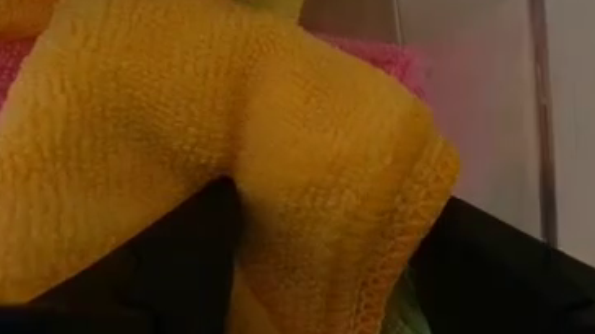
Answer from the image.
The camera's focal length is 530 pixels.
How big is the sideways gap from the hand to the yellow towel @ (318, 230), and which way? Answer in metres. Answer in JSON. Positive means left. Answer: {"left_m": 0.004}
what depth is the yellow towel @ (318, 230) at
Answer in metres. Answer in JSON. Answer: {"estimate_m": 0.086}
